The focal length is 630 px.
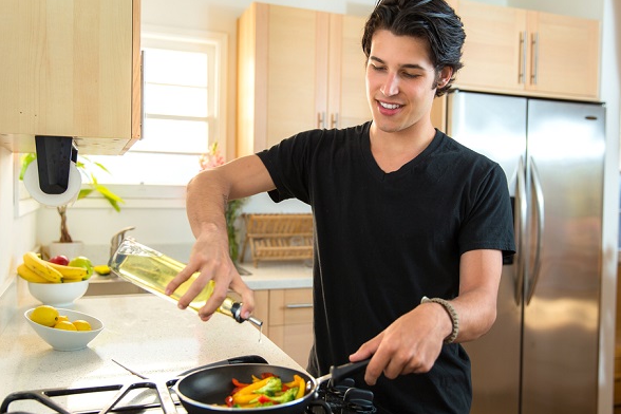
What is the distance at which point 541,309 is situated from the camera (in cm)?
321

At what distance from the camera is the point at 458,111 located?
306 centimetres

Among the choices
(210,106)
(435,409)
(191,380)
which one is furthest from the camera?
(210,106)

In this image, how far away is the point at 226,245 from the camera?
1.13 m

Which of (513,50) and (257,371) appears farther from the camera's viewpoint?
(513,50)

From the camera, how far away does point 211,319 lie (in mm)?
1907

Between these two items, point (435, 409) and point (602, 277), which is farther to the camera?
point (602, 277)

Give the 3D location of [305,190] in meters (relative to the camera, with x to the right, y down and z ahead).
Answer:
(-0.01, -0.04, 1.58)

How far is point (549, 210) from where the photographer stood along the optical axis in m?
3.21

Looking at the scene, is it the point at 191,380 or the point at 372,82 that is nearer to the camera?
the point at 191,380

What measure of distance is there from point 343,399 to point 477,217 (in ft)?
1.64

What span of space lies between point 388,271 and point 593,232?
2333 mm

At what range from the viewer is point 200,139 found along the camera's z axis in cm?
359

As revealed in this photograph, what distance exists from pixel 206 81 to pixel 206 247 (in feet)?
8.69

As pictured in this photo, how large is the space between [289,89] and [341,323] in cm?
195

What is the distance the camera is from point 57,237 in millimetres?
3264

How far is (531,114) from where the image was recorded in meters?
3.20

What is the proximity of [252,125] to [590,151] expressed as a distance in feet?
5.81

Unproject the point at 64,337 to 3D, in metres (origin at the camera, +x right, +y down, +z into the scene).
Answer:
(-0.59, 0.31, 1.53)

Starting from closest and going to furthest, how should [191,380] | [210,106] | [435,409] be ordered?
1. [191,380]
2. [435,409]
3. [210,106]

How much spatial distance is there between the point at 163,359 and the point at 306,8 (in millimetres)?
2432

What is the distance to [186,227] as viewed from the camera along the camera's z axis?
3495mm

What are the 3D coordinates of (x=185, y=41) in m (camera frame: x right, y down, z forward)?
(-0.69, -0.91, 3.48)
